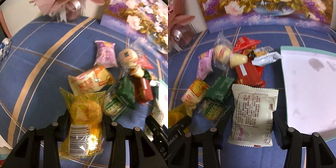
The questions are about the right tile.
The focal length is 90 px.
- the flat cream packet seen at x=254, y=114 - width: 2 inches
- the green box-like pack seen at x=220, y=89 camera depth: 7 inches
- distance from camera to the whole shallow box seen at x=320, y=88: 7 inches
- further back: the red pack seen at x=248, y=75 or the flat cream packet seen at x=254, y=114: The red pack
